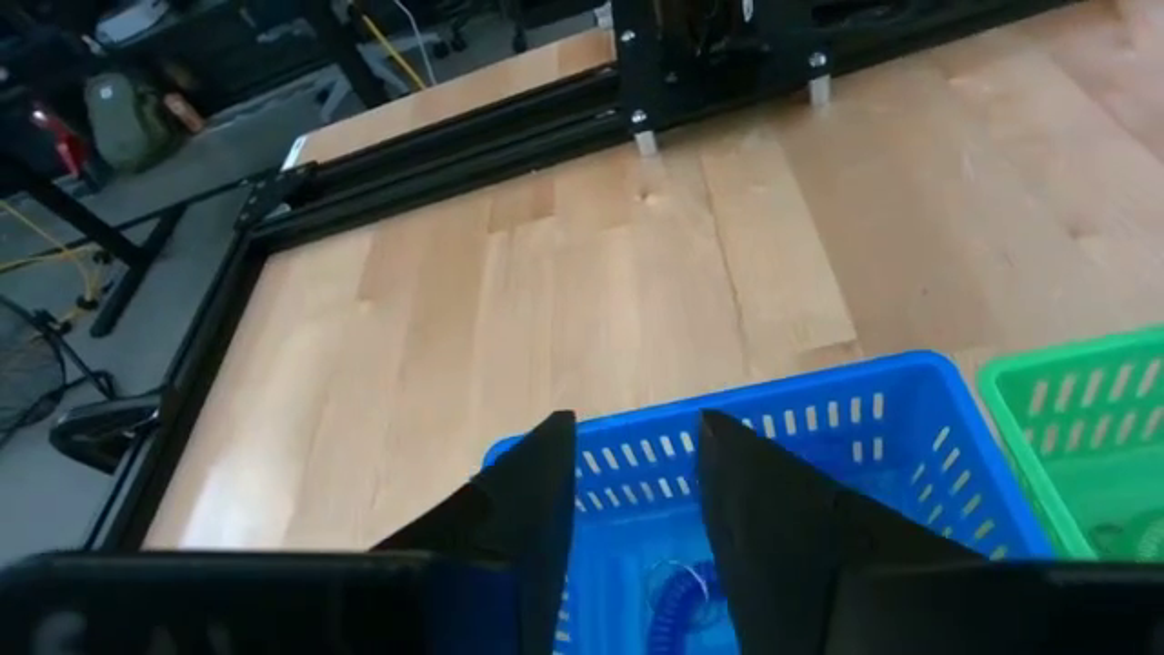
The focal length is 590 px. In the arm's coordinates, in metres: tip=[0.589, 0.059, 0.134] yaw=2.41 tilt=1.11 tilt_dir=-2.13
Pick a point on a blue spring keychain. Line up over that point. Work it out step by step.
Blue spring keychain: at (679, 592)
Spot straight below the gripper: (746, 626)
Gap right in the picture ≈ -0.020 m
Gap up in the picture ≈ 0.012 m
Picture right, in the arm's axes = (cos(yaw), sin(yaw)) = (cos(2.41), sin(2.41)) = (-0.744, 0.668)
Picture up, in the arm's axes = (-sin(yaw), cos(yaw)) = (-0.668, -0.744)
Move = gap right · picture right + gap up · picture up = -0.020 · (-0.744, 0.668) + 0.012 · (-0.668, -0.744) = (0.007, -0.022) m
New position = tip + move = (0.589, 0.059) + (0.007, -0.022) = (0.596, 0.037) m
Length of the move = √(0.007² + (-0.022)²) = 0.023 m
Already lined up (within 0.02 m)? 0.023 ≥ 0.02, so no
